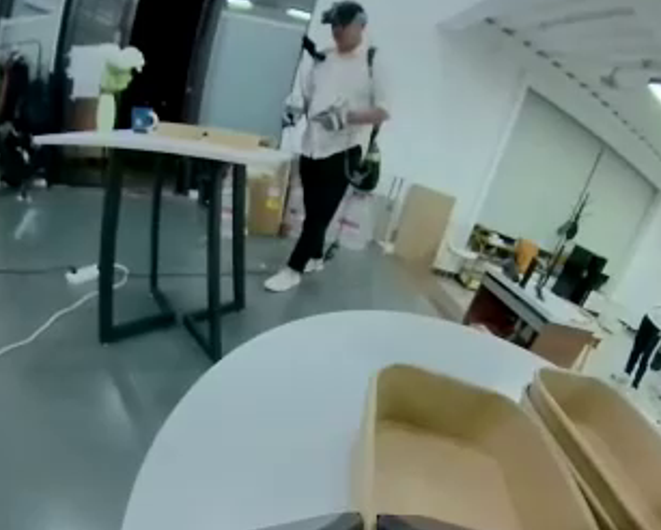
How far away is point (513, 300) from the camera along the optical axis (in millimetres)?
1512

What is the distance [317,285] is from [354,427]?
74.65 inches

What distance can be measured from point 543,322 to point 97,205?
343.3 centimetres

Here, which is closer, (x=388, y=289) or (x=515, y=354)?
(x=515, y=354)

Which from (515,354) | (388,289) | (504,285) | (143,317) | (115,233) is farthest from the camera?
(388,289)

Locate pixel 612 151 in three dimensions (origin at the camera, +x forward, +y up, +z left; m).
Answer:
(3.740, 1.863, -3.862)

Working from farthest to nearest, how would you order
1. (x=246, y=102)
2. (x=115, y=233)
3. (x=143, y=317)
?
(x=246, y=102), (x=143, y=317), (x=115, y=233)

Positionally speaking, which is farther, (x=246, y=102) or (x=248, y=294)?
(x=246, y=102)

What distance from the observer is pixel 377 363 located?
280mm

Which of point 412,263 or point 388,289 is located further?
point 412,263

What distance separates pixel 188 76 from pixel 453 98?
8.741ft

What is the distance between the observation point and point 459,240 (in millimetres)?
3934

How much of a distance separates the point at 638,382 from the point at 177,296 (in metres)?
4.317

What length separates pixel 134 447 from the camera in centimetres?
75.8

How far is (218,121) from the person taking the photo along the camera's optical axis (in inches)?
132.16

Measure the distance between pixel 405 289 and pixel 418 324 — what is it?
2.127 m

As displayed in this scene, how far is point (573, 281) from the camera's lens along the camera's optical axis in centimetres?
414.6

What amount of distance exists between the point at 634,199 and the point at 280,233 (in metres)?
5.320

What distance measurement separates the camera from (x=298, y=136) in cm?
320.3

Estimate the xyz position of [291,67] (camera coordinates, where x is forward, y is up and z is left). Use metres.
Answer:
(3.251, 2.009, 0.408)

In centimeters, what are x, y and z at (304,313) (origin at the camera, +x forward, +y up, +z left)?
(169.5, -24.9, 13.7)

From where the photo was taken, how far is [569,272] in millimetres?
4154

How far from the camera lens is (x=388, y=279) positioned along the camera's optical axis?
8.468 feet
